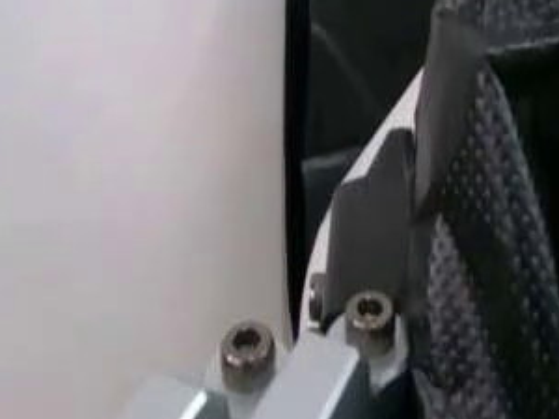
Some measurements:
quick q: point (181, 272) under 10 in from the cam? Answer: no
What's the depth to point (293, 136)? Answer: The z-distance from the camera to point (293, 136) is 396 mm.
